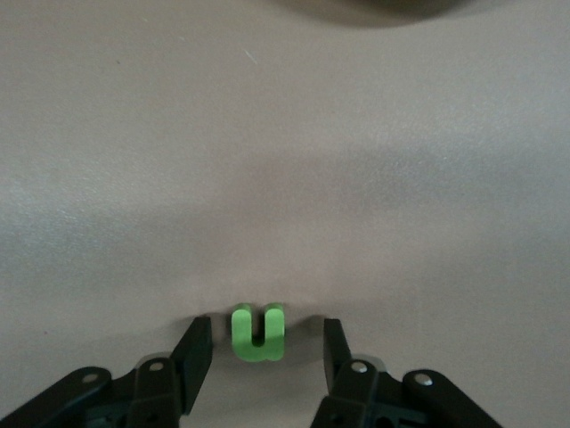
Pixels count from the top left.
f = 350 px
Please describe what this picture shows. The picture shows a green U-shaped object on a plain greyish surface, positioned between the two black fingers of a gripper.
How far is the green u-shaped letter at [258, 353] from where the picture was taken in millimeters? 150 millimetres
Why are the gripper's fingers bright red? They are black, not red.
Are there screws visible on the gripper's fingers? Yes, screws are visible on the gripper's fingers.
